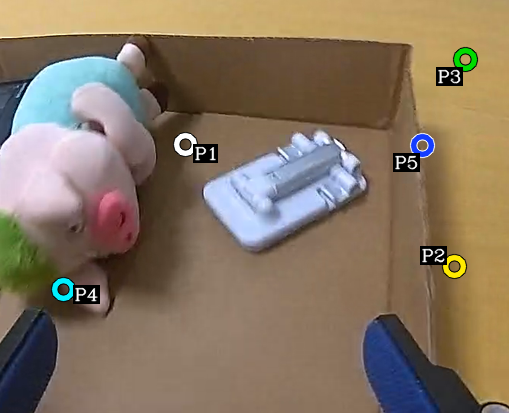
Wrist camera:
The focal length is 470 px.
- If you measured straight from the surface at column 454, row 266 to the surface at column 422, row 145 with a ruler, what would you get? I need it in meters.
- 0.128 m
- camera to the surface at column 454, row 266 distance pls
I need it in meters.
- 0.304 m
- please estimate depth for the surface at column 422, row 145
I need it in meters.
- 0.391 m
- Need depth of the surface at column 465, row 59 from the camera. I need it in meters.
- 0.498 m
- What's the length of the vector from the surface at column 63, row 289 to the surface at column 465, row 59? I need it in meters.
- 0.486 m
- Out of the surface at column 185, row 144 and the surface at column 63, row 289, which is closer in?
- The surface at column 63, row 289
